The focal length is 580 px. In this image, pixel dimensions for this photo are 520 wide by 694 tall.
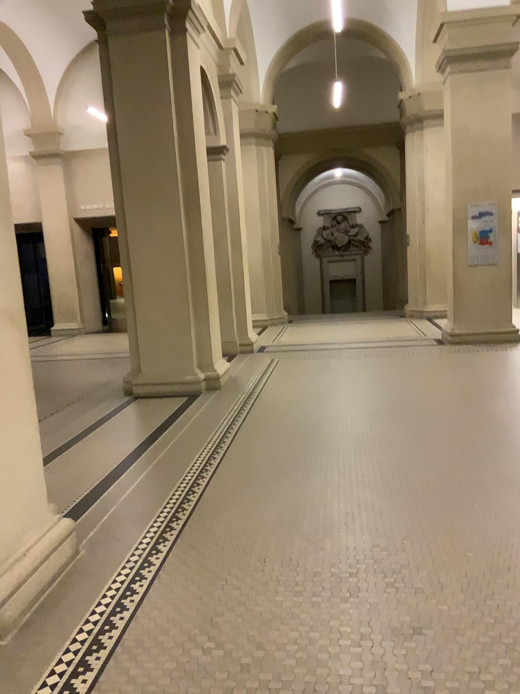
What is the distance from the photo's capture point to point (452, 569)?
8.54 ft

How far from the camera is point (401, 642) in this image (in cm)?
215

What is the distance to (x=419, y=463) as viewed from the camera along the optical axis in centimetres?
390

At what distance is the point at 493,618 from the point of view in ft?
7.39

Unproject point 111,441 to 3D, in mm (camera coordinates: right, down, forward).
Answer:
(-1218, 844, 4754)

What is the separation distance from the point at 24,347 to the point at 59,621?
1217 millimetres

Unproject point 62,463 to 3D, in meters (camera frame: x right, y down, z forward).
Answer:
(-1.47, 0.93, 4.31)

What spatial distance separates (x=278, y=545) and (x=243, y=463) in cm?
122

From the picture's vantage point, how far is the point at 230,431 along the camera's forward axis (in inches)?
191

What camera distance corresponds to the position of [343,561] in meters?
2.73

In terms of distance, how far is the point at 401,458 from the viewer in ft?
13.2

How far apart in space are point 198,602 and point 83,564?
72 cm

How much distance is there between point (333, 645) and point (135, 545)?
126 cm

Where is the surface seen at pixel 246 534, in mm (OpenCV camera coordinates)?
(-66, 1032, 3062)

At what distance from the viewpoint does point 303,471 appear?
3902 mm

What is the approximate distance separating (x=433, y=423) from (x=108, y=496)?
2.64 metres

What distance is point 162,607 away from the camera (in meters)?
2.46
